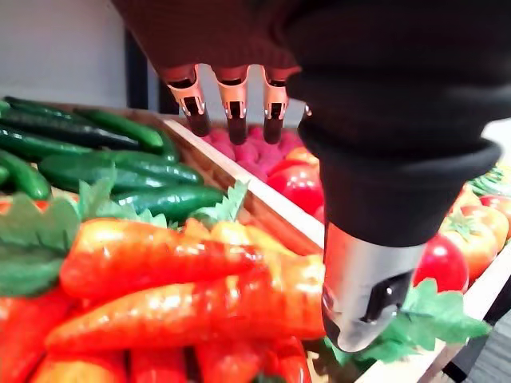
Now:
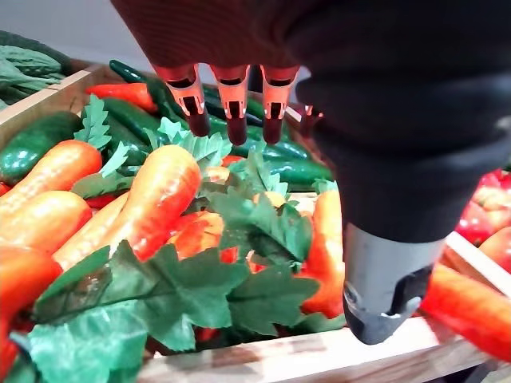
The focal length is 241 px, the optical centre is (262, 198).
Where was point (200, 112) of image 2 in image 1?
on the gripper
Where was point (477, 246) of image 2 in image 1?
hidden
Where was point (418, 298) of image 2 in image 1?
on the gripper
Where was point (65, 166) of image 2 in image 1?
out of view
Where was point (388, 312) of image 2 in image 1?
on the gripper
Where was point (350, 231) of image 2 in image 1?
on the gripper
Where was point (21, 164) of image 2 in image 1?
out of view
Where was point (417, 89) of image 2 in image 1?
on the gripper
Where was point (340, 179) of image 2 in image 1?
on the gripper
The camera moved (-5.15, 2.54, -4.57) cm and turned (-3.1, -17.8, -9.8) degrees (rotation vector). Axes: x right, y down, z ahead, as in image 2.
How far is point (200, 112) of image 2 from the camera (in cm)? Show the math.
Same point in image 1: it moves with the camera, so can't triangulate
Estimated depth ≈ 14.0 cm
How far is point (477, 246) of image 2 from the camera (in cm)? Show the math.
Same point in image 1: hidden, so can't triangulate
Estimated depth ≈ 26.8 cm
